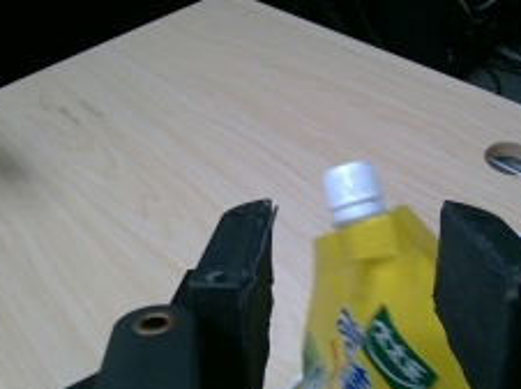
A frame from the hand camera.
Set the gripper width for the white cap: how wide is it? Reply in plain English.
The width across the white cap works out to 0.7in.
